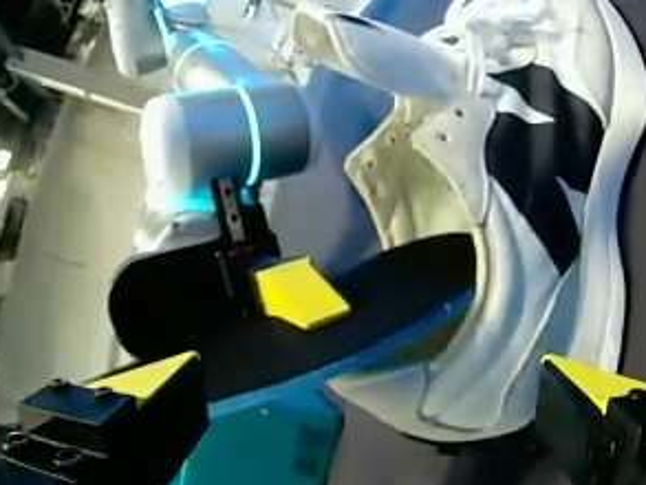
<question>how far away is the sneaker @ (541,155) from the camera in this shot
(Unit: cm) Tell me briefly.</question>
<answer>Depth: 17.8 centimeters.</answer>
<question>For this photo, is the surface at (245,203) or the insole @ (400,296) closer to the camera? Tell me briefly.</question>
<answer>That's the insole @ (400,296).</answer>
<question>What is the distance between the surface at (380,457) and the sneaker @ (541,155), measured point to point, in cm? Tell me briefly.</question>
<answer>Around 27.3 centimeters.</answer>
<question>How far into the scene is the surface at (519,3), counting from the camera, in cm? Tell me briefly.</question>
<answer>19.9 centimeters from the camera.</answer>
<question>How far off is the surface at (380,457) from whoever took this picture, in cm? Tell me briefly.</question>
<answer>The surface at (380,457) sits about 34.6 centimeters away.</answer>
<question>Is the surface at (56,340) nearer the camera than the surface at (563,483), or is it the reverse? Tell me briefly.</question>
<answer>Pretty sure it's the surface at (563,483).</answer>
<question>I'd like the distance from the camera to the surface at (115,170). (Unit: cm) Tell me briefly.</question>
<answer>651.2 centimeters.</answer>
